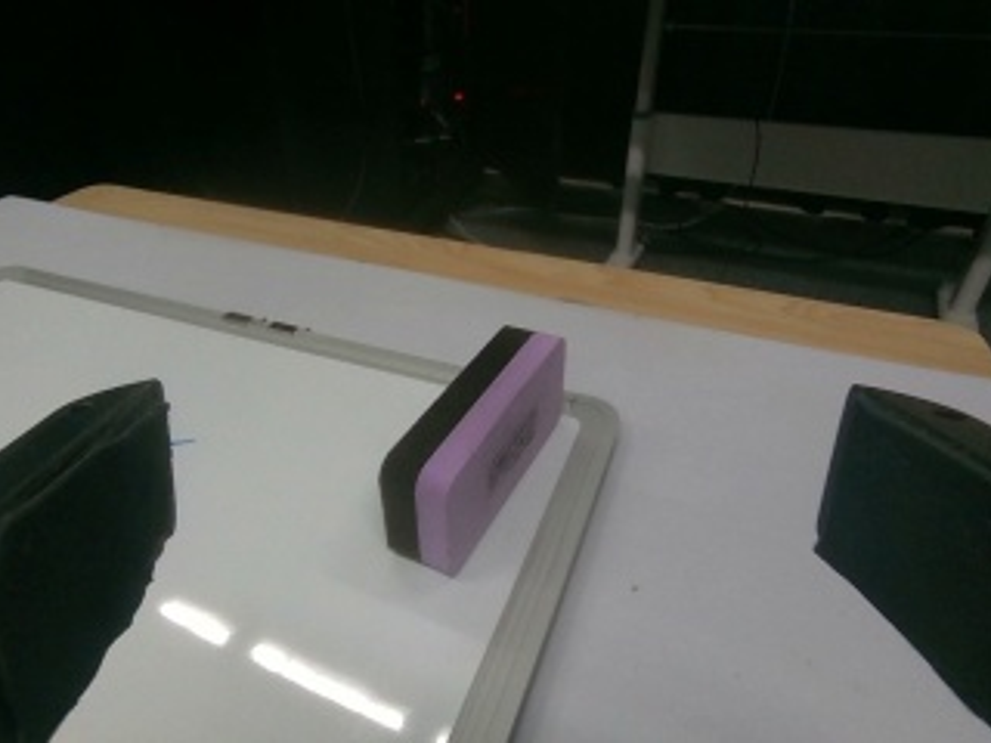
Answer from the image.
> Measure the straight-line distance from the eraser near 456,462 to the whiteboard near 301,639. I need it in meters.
0.083
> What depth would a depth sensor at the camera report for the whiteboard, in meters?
0.237
